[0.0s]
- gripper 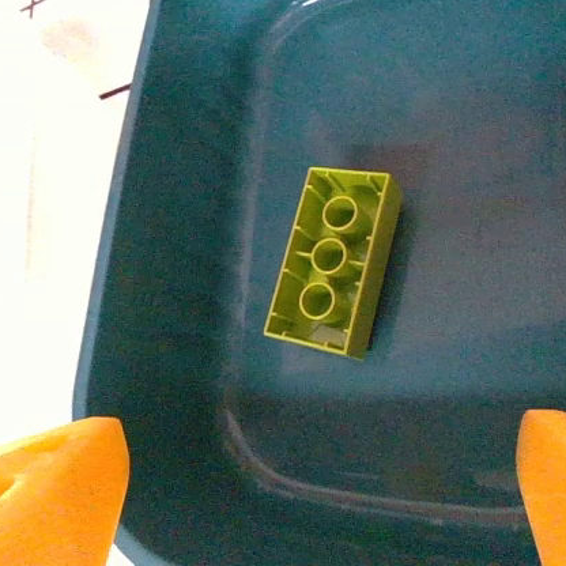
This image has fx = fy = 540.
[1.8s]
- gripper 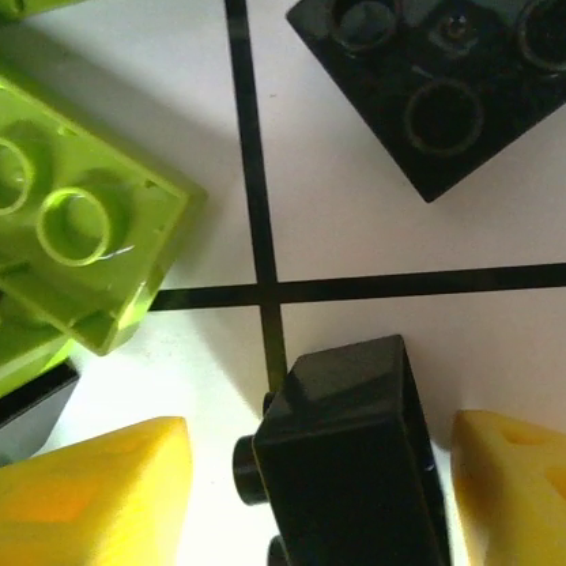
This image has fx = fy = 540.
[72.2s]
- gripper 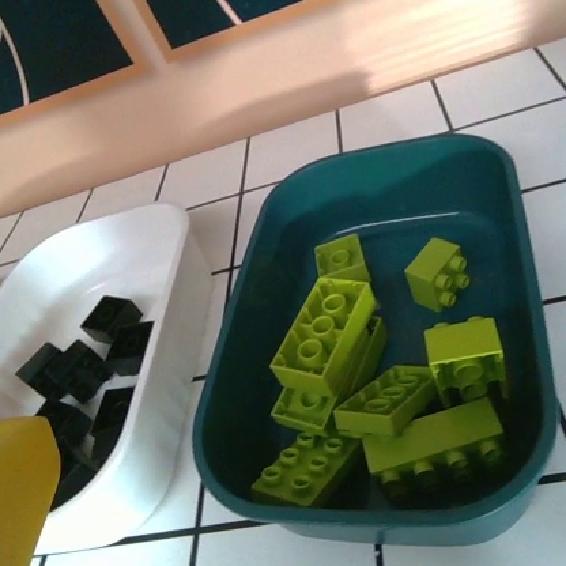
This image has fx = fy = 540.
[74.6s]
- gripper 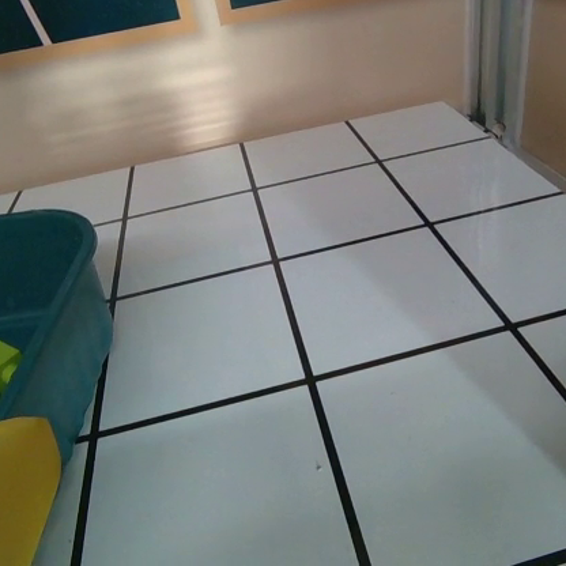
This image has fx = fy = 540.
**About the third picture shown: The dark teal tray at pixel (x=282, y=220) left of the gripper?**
yes

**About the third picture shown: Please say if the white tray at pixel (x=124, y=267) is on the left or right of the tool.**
left

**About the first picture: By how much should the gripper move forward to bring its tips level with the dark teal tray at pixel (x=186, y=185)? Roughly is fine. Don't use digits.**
thirteen centimetres

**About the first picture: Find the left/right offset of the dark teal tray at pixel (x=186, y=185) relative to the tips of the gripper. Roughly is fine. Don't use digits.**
five centimetres left

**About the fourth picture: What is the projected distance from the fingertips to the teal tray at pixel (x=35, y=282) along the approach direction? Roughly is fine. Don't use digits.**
nineteen centimetres

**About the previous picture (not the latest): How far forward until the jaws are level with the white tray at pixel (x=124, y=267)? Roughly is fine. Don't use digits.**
thirty-two centimetres

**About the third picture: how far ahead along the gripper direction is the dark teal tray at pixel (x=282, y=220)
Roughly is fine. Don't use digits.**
twenty-eight centimetres

